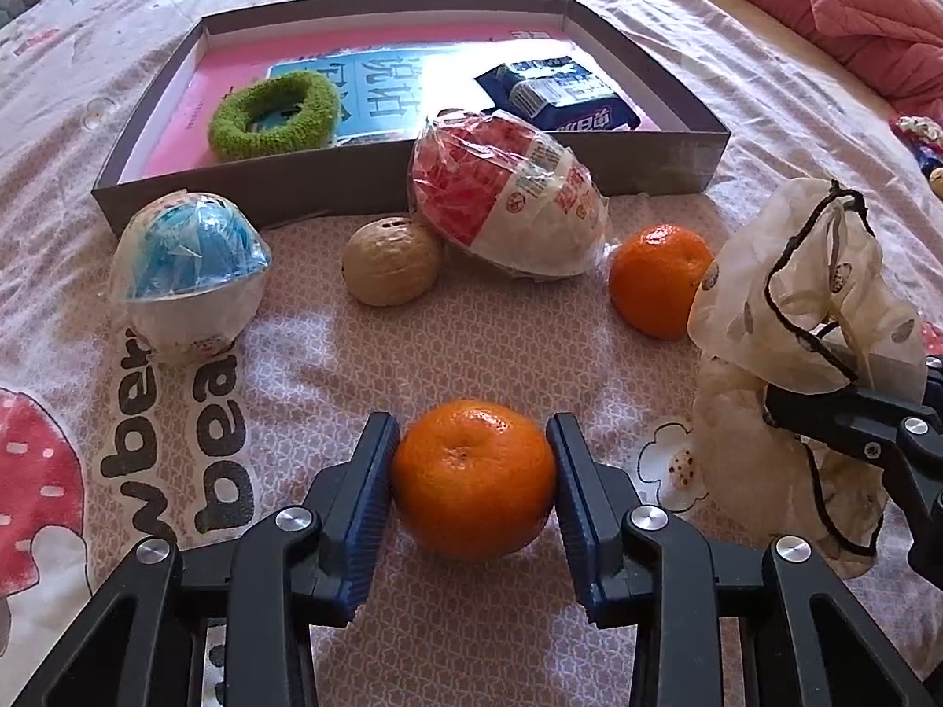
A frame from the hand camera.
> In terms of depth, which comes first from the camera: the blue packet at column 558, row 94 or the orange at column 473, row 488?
The orange
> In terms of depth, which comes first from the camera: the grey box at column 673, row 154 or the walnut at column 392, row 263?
The walnut
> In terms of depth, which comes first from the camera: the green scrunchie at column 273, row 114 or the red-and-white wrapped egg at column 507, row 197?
The red-and-white wrapped egg
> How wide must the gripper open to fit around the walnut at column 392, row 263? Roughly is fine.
3 cm
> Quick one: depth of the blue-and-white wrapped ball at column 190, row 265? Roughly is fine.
11 cm
